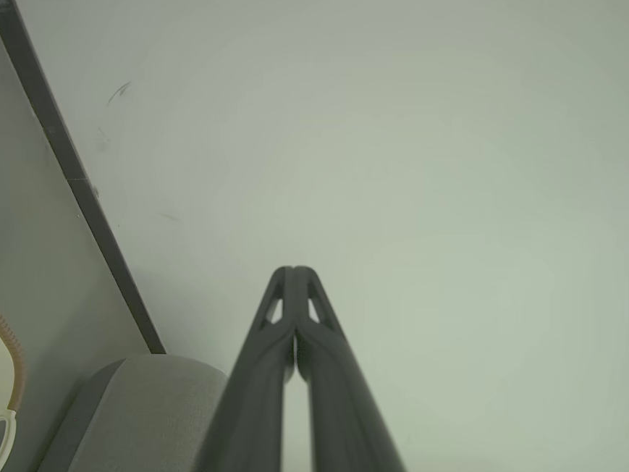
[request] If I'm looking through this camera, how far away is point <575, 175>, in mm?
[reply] 477
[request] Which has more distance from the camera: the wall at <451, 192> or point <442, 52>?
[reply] wall at <451, 192>
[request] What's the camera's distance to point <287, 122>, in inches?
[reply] 18.0
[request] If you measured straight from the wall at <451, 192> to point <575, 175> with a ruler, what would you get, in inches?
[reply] 6.5
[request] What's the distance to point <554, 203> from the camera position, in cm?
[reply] 49.5
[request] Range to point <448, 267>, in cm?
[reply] 55.3
